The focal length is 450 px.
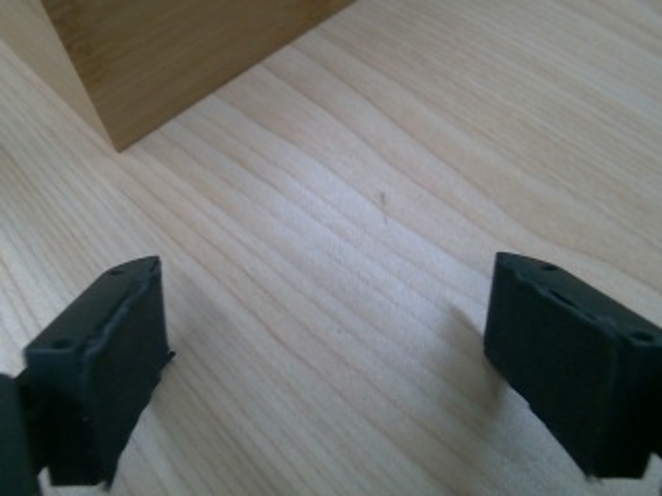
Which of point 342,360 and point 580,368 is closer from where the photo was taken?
point 580,368

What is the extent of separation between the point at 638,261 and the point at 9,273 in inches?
6.23

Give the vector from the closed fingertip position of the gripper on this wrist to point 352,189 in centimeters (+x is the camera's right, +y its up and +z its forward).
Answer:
(0.8, 2.3, 1.2)

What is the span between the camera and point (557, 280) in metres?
0.079

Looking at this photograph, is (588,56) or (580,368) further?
(588,56)

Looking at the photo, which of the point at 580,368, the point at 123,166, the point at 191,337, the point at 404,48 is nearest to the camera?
the point at 580,368

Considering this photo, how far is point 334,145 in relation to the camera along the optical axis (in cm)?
13.1

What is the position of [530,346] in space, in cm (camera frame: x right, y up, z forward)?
(3.3, -1.6, 7.8)

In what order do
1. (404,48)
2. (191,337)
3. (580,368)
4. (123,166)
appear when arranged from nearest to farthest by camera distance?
(580,368) < (191,337) < (123,166) < (404,48)

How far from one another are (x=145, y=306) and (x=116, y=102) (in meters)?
0.066

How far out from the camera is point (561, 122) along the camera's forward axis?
0.142 meters

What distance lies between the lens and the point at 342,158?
0.129 metres

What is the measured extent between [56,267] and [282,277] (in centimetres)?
5.6

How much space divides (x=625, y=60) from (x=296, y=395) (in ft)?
0.503

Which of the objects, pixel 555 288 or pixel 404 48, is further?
pixel 404 48

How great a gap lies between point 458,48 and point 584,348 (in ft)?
0.394

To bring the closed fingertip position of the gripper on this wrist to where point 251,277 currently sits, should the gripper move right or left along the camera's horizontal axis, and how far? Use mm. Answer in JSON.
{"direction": "left", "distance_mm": 18}

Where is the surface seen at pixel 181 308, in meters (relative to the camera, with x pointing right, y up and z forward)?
(-0.036, -0.015, 0.104)

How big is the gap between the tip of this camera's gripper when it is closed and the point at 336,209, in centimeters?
1.9

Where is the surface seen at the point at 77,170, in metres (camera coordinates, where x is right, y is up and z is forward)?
(-0.071, 0.022, 0.120)

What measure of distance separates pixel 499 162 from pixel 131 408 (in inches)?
4.49

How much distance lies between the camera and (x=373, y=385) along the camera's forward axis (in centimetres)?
10.0

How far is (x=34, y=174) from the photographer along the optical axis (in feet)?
0.387

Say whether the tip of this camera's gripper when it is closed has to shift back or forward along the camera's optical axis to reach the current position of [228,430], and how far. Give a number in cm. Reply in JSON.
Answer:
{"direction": "back", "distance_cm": 2.0}

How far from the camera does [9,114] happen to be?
0.417ft

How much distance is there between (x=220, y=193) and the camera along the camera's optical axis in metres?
0.120

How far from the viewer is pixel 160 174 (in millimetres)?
122
